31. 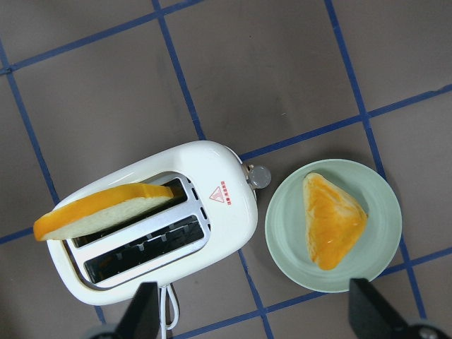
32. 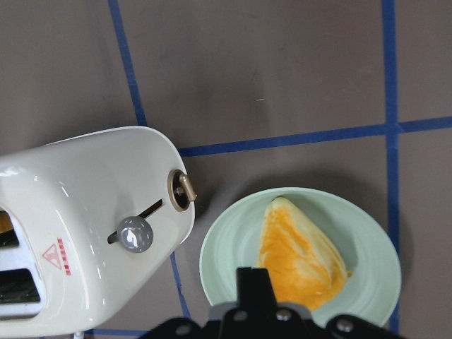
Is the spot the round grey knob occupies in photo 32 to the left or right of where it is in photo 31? left
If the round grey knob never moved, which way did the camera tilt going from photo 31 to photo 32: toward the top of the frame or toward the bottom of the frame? toward the top of the frame
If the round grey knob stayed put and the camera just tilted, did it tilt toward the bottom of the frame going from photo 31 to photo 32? no
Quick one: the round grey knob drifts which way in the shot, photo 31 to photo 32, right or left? left
